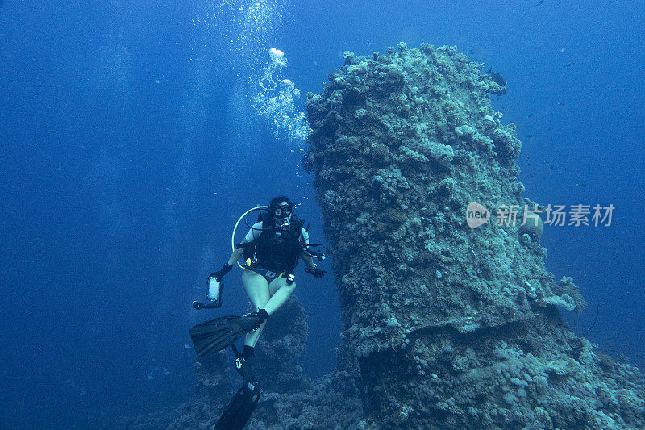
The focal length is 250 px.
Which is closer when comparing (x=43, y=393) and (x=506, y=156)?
(x=506, y=156)

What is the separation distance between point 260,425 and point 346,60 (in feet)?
45.1

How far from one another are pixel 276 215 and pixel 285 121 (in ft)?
207

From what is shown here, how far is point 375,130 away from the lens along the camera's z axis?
25.6ft

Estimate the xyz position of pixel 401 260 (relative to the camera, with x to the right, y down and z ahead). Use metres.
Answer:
(1.85, 1.05, 5.89)

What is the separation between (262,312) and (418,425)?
10.7 ft

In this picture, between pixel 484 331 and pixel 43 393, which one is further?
pixel 43 393

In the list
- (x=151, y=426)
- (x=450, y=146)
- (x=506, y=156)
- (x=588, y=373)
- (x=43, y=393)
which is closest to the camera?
(x=588, y=373)

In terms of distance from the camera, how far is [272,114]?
73438 mm

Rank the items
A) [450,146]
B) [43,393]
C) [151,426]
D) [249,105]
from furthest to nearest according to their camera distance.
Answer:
1. [249,105]
2. [43,393]
3. [151,426]
4. [450,146]

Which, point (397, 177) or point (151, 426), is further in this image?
point (151, 426)

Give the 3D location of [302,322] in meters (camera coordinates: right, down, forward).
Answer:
(-0.99, 5.39, 12.72)

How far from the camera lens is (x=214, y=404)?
32.5ft

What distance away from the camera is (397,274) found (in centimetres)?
579

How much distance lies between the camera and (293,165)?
2554 inches

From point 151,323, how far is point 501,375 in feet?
146

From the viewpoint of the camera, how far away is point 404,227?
20.5 feet

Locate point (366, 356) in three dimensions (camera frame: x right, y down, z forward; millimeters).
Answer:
(833, 2674, 4793)

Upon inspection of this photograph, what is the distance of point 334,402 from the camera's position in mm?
7457

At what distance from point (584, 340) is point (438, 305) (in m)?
3.46

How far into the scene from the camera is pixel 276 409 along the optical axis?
8555 mm

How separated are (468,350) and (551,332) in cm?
232

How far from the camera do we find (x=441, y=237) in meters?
6.46
